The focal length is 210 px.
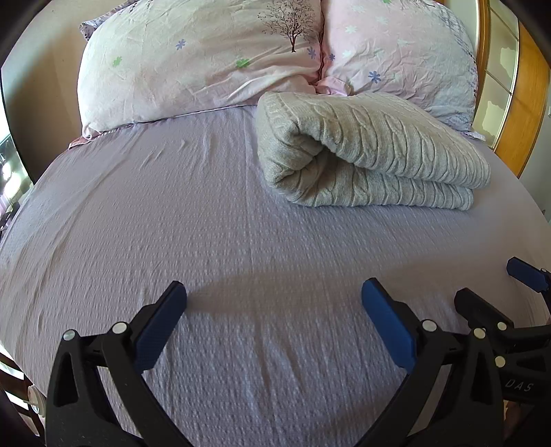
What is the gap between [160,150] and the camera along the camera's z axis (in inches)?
8.96

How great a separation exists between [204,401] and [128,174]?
0.234 metres

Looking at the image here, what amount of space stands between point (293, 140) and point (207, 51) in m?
0.301

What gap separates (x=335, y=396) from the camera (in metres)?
0.075

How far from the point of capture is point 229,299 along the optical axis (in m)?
0.112

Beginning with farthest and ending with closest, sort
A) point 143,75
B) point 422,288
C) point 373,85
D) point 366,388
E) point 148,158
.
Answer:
1. point 373,85
2. point 143,75
3. point 148,158
4. point 422,288
5. point 366,388

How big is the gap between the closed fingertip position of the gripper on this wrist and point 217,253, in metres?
0.040

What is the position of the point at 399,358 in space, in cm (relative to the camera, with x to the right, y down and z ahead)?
(5.0, 5.3, 6.1)

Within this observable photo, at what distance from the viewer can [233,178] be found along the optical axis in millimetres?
182

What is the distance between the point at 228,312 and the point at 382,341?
0.285 feet

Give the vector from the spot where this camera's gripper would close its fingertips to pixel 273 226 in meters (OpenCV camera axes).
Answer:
(0.000, -0.034, 0.016)

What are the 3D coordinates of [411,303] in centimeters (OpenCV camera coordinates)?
(8.5, 4.8, 10.4)

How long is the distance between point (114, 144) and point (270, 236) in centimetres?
33.7

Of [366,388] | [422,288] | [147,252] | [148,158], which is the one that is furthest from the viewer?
[148,158]

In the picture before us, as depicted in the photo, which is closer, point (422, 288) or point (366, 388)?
point (366, 388)

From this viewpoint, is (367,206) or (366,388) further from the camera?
(367,206)

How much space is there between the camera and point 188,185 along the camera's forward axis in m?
0.178

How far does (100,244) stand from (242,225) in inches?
4.97

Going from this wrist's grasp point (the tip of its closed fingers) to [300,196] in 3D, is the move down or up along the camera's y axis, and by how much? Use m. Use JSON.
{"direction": "up", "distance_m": 0.056}

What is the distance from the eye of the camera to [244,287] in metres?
0.117

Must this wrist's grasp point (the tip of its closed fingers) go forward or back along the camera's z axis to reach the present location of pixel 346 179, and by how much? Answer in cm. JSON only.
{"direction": "forward", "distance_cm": 2.2}

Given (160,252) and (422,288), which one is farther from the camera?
(160,252)

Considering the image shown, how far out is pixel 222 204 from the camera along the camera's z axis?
162 millimetres

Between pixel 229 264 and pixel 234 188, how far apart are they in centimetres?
7.3

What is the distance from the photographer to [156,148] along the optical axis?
23.2 cm

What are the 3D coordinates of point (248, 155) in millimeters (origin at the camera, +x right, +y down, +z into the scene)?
(-26, -71, 208)

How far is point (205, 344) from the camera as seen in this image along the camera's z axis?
0.310 ft
